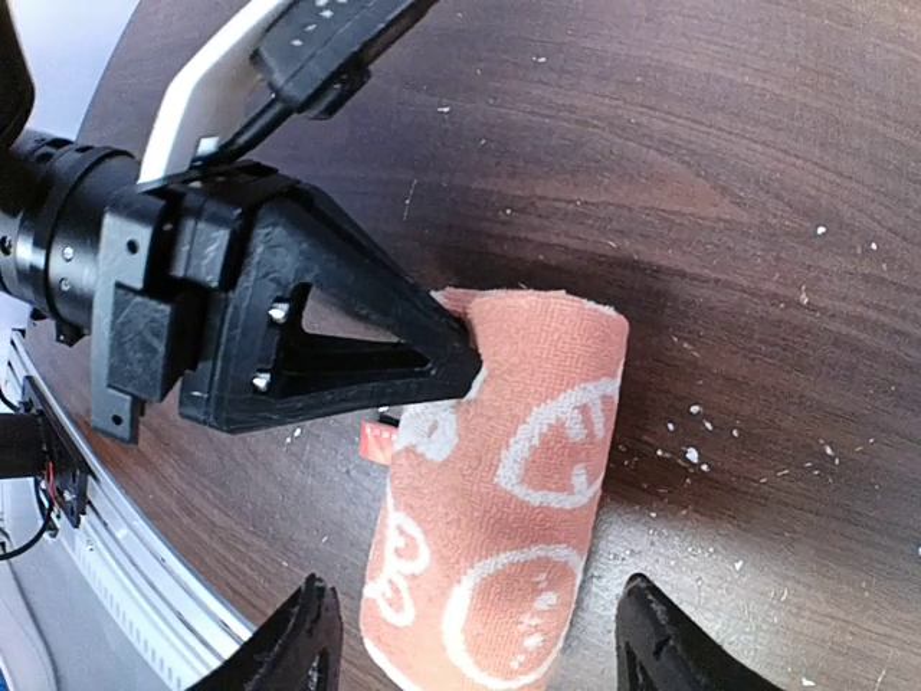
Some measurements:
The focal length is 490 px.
Prompt: What's the horizontal offset of the cloth at pixel (497, 471) from the tool tip in this view in centimeters?
Response: right 0.6 centimetres

Prompt: What's the remaining forward stroke to the cloth at pixel (497, 471) in centimeters?
Response: 4.5 centimetres

